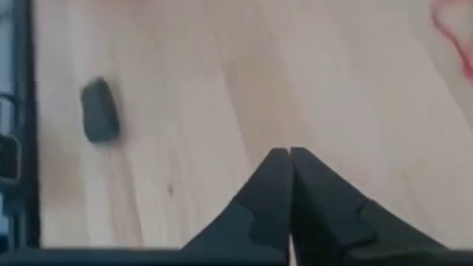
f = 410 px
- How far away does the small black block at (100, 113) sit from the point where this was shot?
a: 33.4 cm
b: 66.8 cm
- a: 33.4 cm
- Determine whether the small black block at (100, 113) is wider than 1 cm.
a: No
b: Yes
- b: Yes
